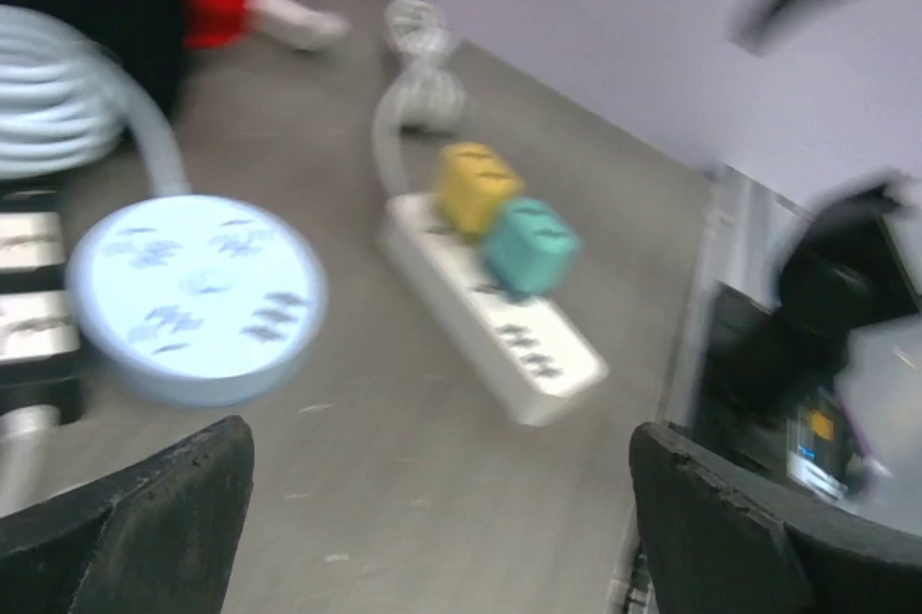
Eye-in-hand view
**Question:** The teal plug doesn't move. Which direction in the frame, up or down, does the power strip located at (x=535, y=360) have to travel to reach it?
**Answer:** Up

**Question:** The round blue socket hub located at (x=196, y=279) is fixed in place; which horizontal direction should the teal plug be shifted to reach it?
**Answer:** Left

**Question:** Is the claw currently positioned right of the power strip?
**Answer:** Nope

